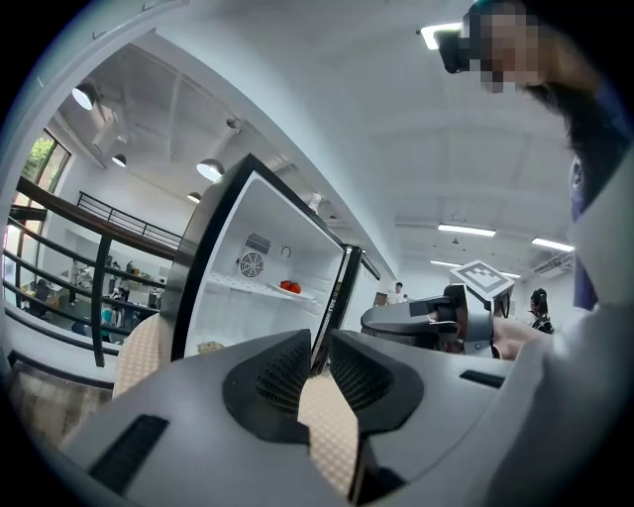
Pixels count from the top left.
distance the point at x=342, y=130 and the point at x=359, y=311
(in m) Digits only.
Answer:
2.20
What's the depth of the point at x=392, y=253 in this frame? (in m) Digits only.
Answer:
4.30
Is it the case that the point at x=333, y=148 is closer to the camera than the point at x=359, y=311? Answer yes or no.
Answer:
No.
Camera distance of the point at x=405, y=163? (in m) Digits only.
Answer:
2.34
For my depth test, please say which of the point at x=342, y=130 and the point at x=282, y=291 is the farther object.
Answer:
point at x=342, y=130
